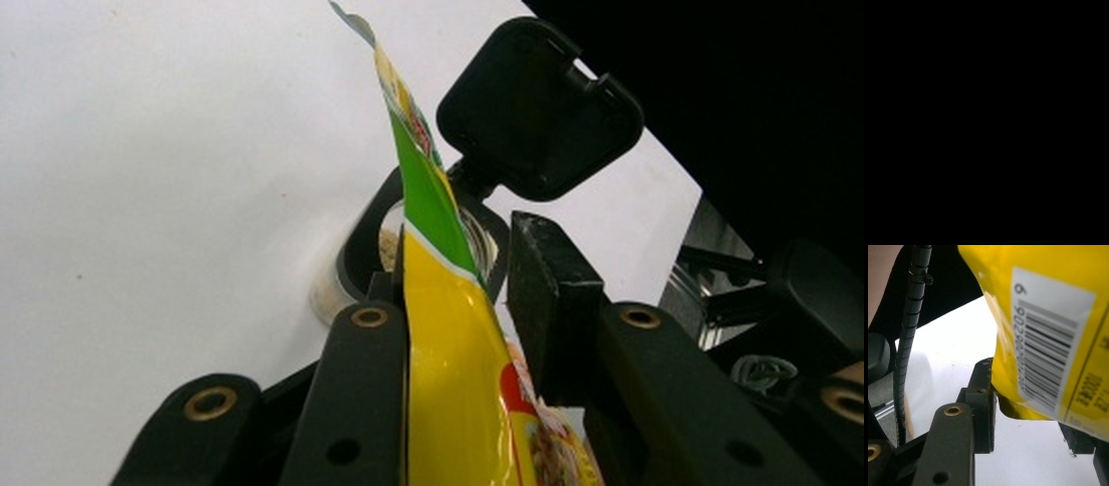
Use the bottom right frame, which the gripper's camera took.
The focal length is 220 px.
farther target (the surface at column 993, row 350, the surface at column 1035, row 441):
surface at column 993, row 350
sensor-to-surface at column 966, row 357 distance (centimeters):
29.9
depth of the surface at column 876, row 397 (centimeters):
128.1
